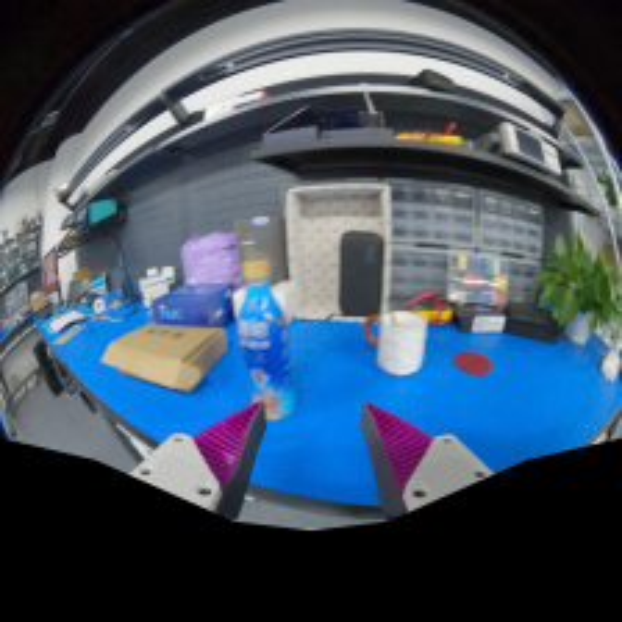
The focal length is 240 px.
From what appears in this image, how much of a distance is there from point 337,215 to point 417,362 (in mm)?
418

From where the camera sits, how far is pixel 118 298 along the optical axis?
3.195 feet

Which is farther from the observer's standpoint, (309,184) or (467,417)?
(309,184)

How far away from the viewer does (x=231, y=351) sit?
17.99 inches

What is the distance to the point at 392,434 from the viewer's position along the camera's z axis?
100 millimetres

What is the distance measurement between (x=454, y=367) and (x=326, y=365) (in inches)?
8.75

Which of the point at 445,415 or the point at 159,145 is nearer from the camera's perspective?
the point at 445,415

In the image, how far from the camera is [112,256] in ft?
3.759

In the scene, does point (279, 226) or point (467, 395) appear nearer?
point (467, 395)

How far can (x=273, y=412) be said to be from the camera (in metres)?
0.274

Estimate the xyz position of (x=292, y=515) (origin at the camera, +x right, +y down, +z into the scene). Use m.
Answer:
(-0.094, 0.988, 0.838)

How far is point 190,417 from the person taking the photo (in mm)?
276

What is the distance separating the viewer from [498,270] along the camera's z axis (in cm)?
57.2

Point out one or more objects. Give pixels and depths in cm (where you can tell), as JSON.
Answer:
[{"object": "blue tabletop", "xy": [501, 390], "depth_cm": 27.1}, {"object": "small red disc", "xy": [473, 362], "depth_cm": 35.5}, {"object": "water bottle", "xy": [262, 340]}, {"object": "purple bag", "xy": [209, 262], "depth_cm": 71.3}, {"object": "dark panel", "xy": [345, 265], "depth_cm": 56.2}, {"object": "cardboard box", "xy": [167, 356], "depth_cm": 32.1}]

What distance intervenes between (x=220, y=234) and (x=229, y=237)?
3.5cm

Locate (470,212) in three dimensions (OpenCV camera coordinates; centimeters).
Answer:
(48.6, -29.9, 58.2)

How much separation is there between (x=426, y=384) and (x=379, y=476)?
0.901 feet

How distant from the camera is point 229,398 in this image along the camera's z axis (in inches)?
12.68
